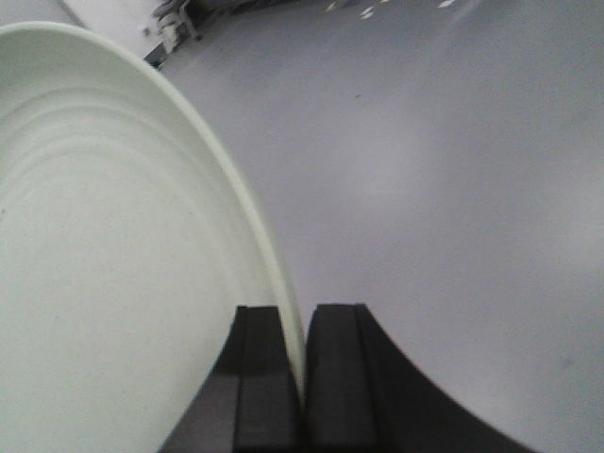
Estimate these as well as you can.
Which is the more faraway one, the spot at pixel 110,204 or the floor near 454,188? The floor near 454,188
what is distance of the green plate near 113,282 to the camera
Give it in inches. Around 6.6 inches
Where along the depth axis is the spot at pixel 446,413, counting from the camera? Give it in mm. Around 76 millimeters
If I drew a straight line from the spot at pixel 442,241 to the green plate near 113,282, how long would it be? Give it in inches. Around 51.6 inches
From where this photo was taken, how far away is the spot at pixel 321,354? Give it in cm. Around 9.7 centimeters
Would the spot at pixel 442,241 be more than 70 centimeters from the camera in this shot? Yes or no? Yes
